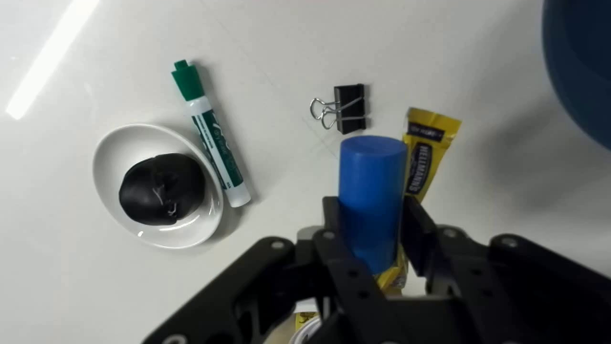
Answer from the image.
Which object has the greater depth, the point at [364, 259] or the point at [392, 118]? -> Between the point at [392, 118] and the point at [364, 259], the one that lies farther from the camera is the point at [392, 118].
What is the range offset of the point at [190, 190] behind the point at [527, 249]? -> The front-to-back separation from the point at [527, 249] back to the point at [190, 190] is 15.1cm.
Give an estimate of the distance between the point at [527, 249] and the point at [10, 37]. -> The real-world distance between the point at [527, 249] and the point at [10, 37] is approximately 37.9cm.
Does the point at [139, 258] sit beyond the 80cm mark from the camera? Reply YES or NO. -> NO.
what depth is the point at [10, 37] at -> Along the camera's viewing axis, the point at [10, 37] is 28.3cm out.
